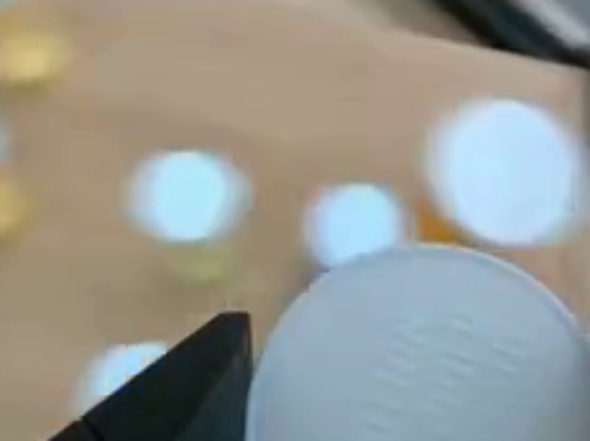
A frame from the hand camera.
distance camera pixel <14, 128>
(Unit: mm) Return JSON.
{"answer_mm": 292}

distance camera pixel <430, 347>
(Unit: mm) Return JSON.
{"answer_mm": 98}

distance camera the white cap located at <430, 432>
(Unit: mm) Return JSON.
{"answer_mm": 94}

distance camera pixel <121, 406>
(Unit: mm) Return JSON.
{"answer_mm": 78}

